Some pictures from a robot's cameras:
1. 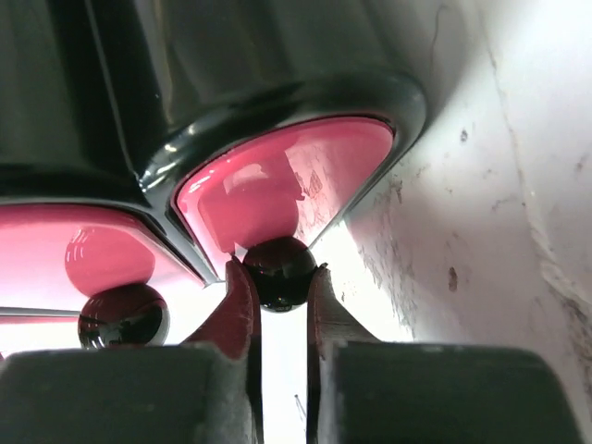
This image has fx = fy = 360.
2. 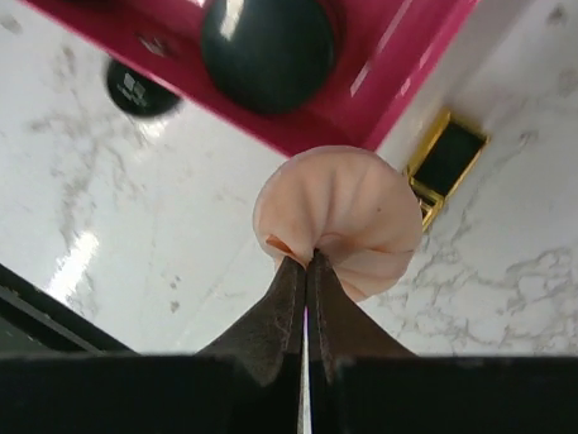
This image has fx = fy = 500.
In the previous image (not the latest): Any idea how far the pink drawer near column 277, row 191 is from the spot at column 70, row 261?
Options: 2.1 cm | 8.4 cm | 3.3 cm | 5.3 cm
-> 5.3 cm
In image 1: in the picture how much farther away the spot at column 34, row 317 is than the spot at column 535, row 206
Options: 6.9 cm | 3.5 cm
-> 6.9 cm
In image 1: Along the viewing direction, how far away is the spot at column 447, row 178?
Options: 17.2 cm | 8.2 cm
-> 8.2 cm
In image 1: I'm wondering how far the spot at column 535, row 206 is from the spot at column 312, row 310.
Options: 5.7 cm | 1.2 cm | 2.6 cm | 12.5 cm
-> 5.7 cm
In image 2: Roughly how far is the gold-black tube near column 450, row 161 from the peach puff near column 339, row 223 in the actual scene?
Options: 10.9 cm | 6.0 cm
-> 10.9 cm
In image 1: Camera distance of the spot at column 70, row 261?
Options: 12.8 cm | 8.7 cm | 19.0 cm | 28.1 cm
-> 8.7 cm
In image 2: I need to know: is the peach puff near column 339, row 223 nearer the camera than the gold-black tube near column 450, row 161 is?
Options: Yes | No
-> Yes
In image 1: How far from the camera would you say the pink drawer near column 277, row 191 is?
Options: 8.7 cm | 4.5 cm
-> 8.7 cm
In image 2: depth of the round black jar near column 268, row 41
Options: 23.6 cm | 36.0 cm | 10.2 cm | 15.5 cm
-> 15.5 cm
